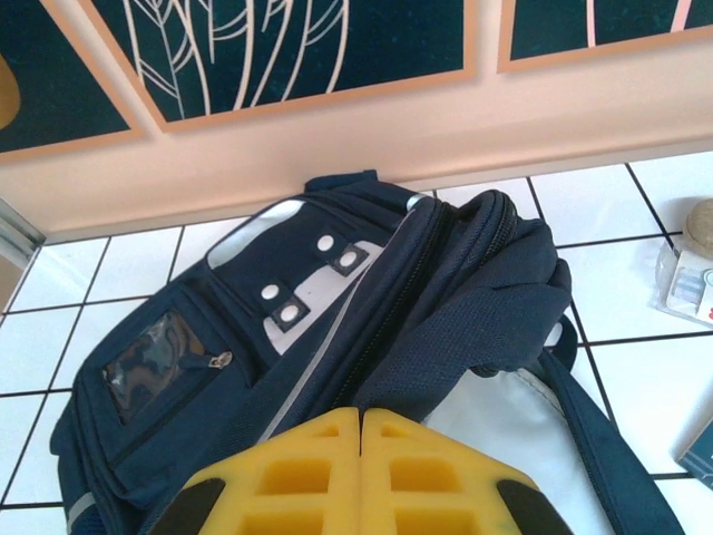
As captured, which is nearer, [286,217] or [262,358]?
[262,358]

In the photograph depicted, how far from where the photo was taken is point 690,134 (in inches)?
18.39

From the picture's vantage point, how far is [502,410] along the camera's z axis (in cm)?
32.6

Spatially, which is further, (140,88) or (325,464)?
(140,88)

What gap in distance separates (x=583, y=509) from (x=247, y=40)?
0.450m

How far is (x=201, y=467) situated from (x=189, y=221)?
1.056 feet

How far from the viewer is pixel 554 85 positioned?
428 millimetres

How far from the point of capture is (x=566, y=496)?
0.290 meters

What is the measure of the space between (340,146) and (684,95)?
0.351 metres

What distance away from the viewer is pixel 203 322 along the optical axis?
373mm

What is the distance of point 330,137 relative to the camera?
0.476 metres

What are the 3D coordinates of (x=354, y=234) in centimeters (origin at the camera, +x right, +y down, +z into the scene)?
(0.0, -3.2, 40.1)

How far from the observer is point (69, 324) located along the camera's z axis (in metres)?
0.473

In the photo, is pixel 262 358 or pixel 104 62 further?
pixel 104 62

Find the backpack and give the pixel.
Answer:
(335, 302)

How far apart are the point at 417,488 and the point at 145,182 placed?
537mm

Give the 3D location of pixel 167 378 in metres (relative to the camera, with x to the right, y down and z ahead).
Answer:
(-0.150, 0.087, 0.351)

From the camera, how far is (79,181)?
1.703 feet
